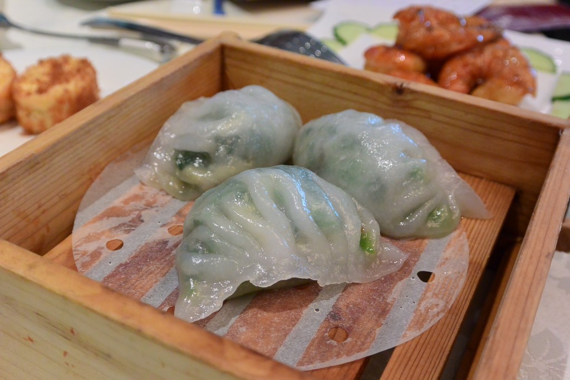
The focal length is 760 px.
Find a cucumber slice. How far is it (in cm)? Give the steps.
Pixel: (349, 31)
Opposite edges: (334, 35), (367, 27)
Size in pixels = sqrt((367 - 334)**2 + (35 - 27)**2) = 34 px
Physical size ~ 2.2 cm
Distance from the camera = focal length * physical size / size in pixels = 760 * 2.2 / 34 = 49.2 cm
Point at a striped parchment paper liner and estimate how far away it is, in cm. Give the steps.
Pixel: (264, 319)
Opposite edges: (73, 231), (435, 322)
Size in pixels = sqrt((435 - 73)**2 + (322 - 231)**2) = 373 px
Physical size ~ 12.9 cm
Distance from the camera = focal length * physical size / size in pixels = 760 * 12.9 / 373 = 26.3 cm
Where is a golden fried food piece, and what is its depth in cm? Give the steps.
Pixel: (441, 32)
Opposite edges: (398, 29), (500, 34)
Size in pixels = sqrt((500 - 398)**2 + (34 - 29)**2) = 102 px
Physical size ~ 5.3 cm
Distance from the camera = focal length * physical size / size in pixels = 760 * 5.3 / 102 = 39.5 cm
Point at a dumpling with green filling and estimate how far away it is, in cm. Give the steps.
Pixel: (275, 238)
Opposite edges: (176, 254), (376, 224)
Size in pixels = sqrt((376 - 176)**2 + (254 - 224)**2) = 202 px
Physical size ~ 6.8 cm
Distance from the camera = focal length * physical size / size in pixels = 760 * 6.8 / 202 = 25.6 cm
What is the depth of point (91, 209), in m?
0.286
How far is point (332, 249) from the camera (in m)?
0.260
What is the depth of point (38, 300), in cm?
22.4
